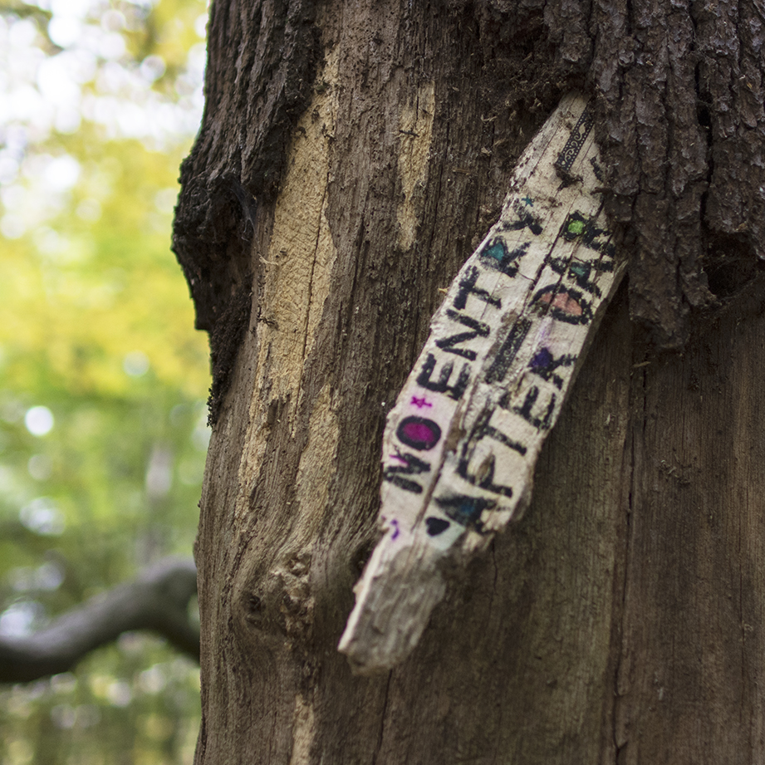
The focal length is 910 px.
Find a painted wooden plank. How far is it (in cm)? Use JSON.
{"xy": [487, 386], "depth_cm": 46.3}
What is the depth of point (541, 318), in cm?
47.6
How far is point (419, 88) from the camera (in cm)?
54.1
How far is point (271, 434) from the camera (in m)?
0.535
